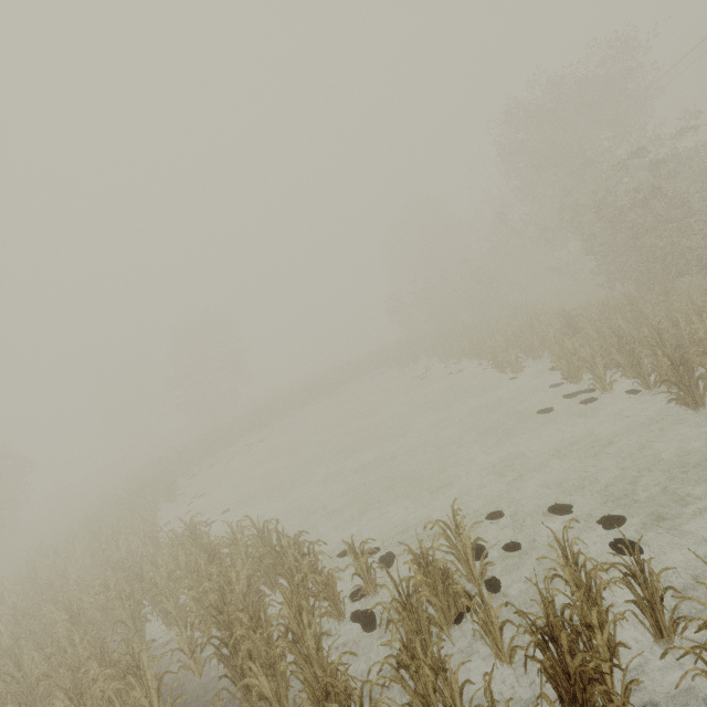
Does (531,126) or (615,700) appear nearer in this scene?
(615,700)

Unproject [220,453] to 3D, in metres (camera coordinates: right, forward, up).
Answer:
(-10.80, 28.67, -8.11)

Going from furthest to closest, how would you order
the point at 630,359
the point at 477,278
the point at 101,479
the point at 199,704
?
the point at 101,479, the point at 477,278, the point at 630,359, the point at 199,704

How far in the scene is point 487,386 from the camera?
1766cm

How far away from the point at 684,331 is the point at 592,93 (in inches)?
716

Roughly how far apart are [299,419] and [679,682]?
26281 millimetres

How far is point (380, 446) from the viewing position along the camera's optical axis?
16.3 metres

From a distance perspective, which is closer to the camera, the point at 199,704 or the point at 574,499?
the point at 199,704

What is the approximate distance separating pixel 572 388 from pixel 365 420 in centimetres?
1122

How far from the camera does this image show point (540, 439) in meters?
11.2

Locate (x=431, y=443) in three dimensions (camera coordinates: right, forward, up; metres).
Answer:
(3.16, 14.36, -3.66)

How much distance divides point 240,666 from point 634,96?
3060cm

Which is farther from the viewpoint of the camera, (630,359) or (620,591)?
(630,359)

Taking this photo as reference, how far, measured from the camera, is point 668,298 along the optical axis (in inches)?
507

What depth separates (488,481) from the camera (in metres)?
10.2

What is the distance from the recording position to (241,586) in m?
7.70

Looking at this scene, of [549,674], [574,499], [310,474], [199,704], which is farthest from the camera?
[310,474]

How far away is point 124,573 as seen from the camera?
10.2 meters

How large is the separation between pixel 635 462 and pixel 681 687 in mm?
5194

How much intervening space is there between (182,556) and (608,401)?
14.0m
